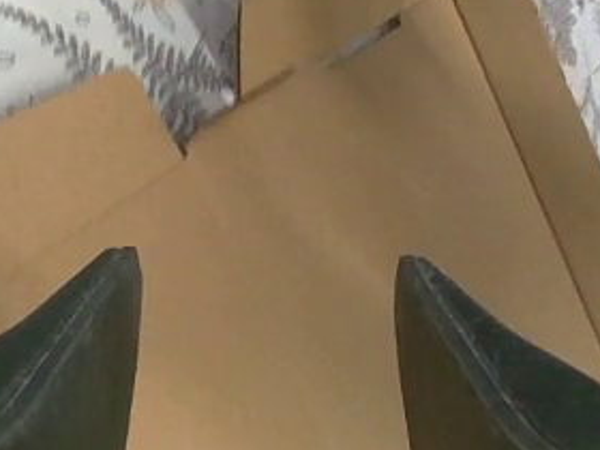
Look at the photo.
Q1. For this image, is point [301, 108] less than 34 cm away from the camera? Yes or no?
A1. Yes.

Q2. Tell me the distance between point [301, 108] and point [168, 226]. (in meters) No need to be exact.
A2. 0.07 m.

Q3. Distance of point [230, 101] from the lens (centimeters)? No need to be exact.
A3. 25 cm.

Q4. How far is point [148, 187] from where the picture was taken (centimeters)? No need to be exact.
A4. 22 cm.

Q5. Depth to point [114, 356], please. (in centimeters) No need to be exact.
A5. 12 cm.

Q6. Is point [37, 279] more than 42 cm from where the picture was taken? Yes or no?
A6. No.

